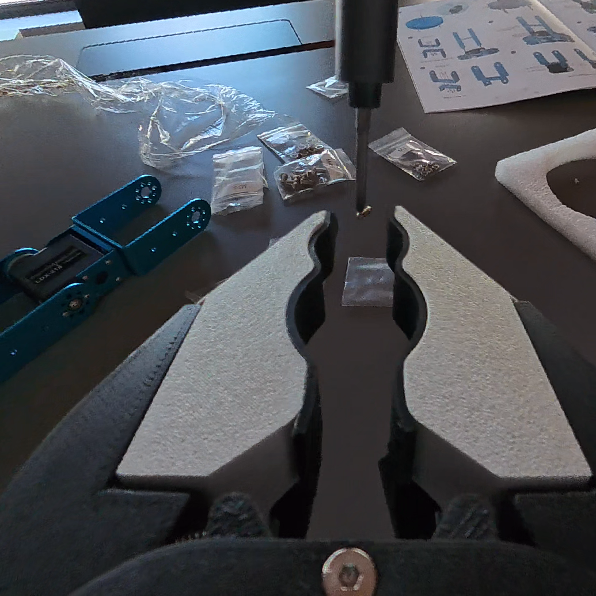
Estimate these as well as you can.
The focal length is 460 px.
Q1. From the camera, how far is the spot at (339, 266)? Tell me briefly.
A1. Close to 11.4 inches.

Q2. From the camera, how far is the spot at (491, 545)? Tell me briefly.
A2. Close to 2.1 inches.

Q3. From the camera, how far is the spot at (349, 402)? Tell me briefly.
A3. Close to 9.1 inches.

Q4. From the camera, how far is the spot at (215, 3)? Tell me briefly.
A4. Close to 50.4 inches.

